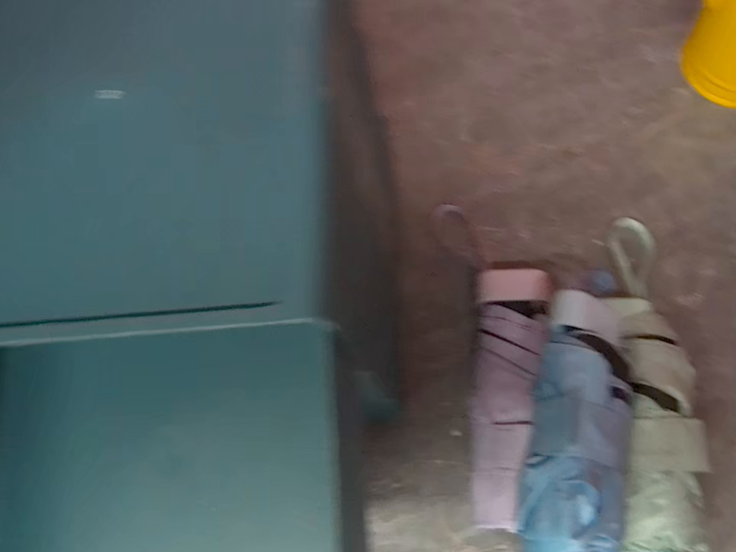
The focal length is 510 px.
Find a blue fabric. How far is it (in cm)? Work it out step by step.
Position in the image: (573, 493)
Edges: (526, 468), (623, 475)
Apparent span = sqrt((623 - 526)^2 + (475 - 468)^2) = 97 px
True span ≈ 5.5 cm
Distance from the camera = focal length * true span / apparent span = 510 * 5.5 / 97 = 28.9 cm
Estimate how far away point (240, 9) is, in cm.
22.6
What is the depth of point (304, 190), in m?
0.195
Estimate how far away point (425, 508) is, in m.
0.370
